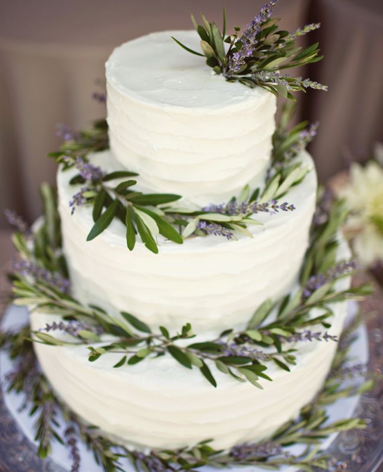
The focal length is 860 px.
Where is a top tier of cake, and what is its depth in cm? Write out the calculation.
Pixel: (185, 121)
Edges: (111, 56), (258, 183)
Apparent span = √((258 - 111)² + (183 - 56)²) = 194 px
Actual span ≈ 17.2 cm
Depth = focal length × actual span / apparent span = 860 × 17.2 / 194 = 76.2 cm
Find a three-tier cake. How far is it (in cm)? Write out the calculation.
Pixel: (192, 272)
Edges: (187, 33), (187, 443)
Apparent span = 443 - 33 = 410 px
Actual span ≈ 37.8 cm
Depth = focal length × actual span / apparent span = 860 × 37.8 / 410 = 79.3 cm
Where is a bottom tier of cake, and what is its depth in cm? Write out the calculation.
Pixel: (184, 391)
Edges: (61, 396), (320, 386)
Apparent span = √((320 - 61)² + (396 - 386)²) = 259 px
Actual span ≈ 24.9 cm
Depth = focal length × actual span / apparent span = 860 × 24.9 / 259 = 82.7 cm
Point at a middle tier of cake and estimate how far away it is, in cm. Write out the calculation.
Pixel: (187, 266)
Edges: (68, 266), (301, 261)
Apparent span = √((301 - 68)² + (266 - 261)²) = 233 px
Actual span ≈ 21.6 cm
Depth = focal length × actual span / apparent span = 860 × 21.6 / 233 = 79.7 cm
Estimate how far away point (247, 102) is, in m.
0.730
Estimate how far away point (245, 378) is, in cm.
79.6
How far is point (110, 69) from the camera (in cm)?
77.6
